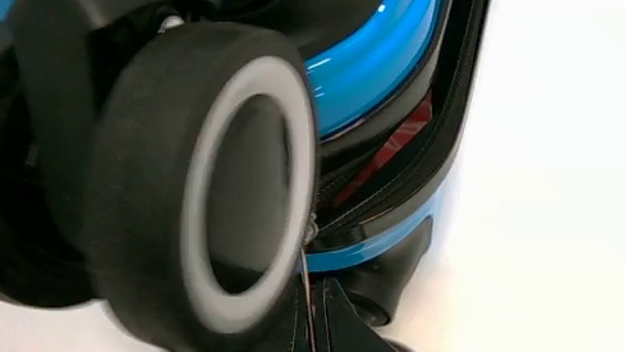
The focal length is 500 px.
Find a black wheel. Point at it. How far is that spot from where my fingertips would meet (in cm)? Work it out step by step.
Where the fingertips would meet: at (314, 293), depth ≈ 14.9 cm
Black wheel: at (200, 201), depth ≈ 7.1 cm
Forward = object depth − fingertip depth = 7.1 − 14.9 = -7.8 cm
Right of the fingertips ≈ -1.5 cm
Down from the fingertips ≈ -2.4 cm
Distance = √(forward² + right² + down²) = √((-7.8)² + (-1.5)² + (-2.4)²) = 8.3 cm
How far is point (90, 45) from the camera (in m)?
0.07
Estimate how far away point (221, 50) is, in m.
0.07
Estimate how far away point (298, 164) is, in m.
0.10
